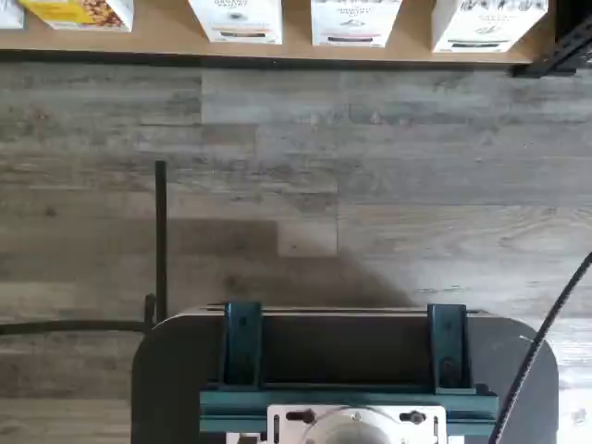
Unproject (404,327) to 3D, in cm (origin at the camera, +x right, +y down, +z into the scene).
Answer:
(11.8, 11.2, 65.3)

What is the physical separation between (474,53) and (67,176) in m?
0.736

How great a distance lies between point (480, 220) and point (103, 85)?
714mm

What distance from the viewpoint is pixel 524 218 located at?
993 millimetres

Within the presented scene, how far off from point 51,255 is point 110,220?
0.413 ft

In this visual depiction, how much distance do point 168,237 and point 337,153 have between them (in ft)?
1.113

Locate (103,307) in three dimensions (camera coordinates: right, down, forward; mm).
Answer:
(-365, 136, 1017)

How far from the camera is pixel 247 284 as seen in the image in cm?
100.5

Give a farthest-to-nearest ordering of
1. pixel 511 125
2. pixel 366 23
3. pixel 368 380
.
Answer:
pixel 511 125 → pixel 366 23 → pixel 368 380

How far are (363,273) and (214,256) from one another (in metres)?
0.270

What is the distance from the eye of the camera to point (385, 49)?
36.44 inches

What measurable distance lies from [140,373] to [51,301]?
44.7 cm

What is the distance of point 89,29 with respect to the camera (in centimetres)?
92.4

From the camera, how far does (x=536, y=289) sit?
0.996 m

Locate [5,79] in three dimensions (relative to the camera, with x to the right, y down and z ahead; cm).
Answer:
(-53.6, -27.5, 100.6)

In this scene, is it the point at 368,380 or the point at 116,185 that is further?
the point at 116,185

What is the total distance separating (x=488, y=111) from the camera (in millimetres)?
993

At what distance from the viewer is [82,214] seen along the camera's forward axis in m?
1.013

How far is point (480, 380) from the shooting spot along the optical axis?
2.195ft

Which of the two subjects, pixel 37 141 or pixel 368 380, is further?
pixel 37 141

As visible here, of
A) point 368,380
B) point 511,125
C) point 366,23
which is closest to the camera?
point 368,380

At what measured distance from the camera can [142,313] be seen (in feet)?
3.328
